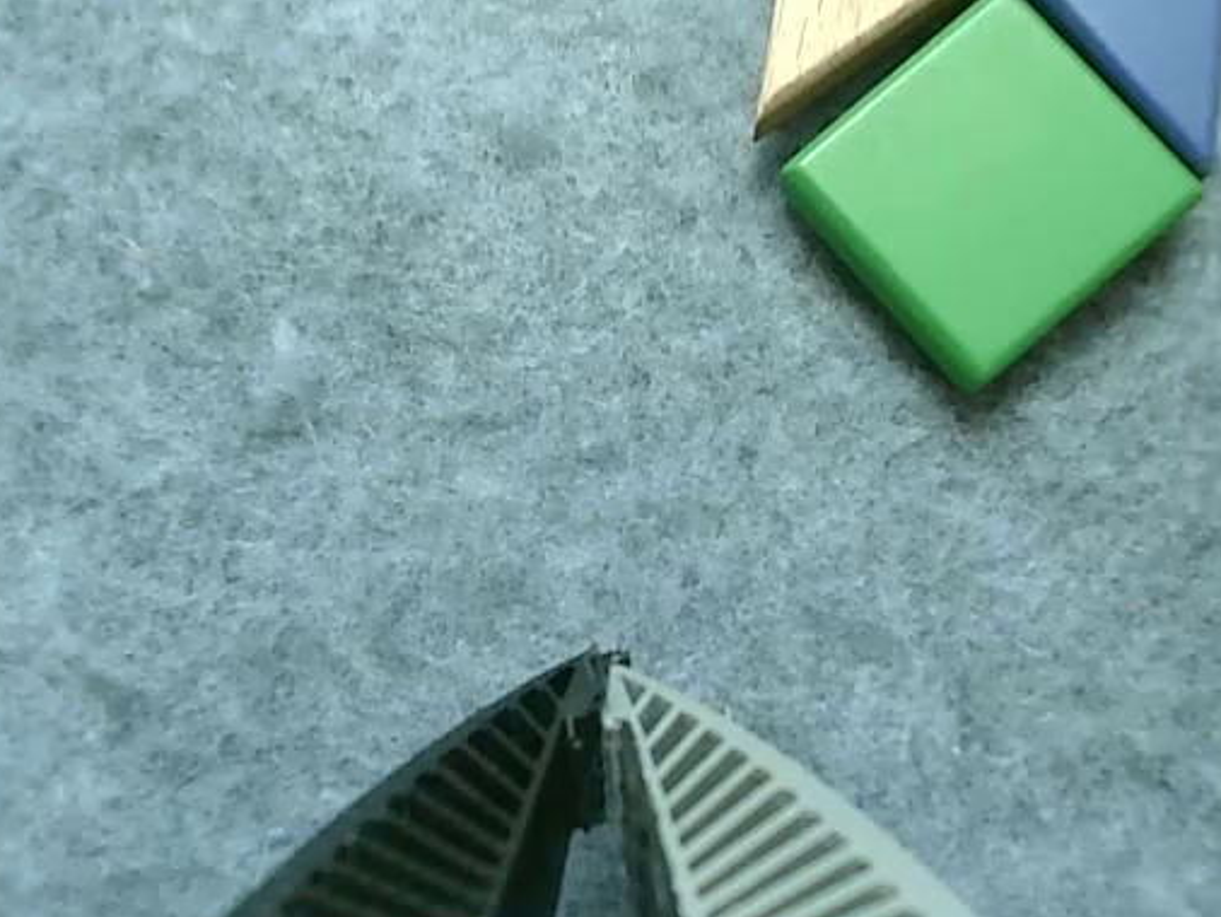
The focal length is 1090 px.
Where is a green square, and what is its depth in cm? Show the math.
Location: (990, 182)
Endpoints: (873, 290), (1101, 82)
Span in the image = √((1101 - 873)² + (290 - 82)²) = 309 px
Physical span ≈ 3.5 cm
Depth = focal length × physical span / span in the image = 1090 × 3.5 / 309 = 12.3 cm
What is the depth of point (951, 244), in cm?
12.6
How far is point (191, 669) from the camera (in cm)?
13.6
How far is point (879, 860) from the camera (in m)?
0.088
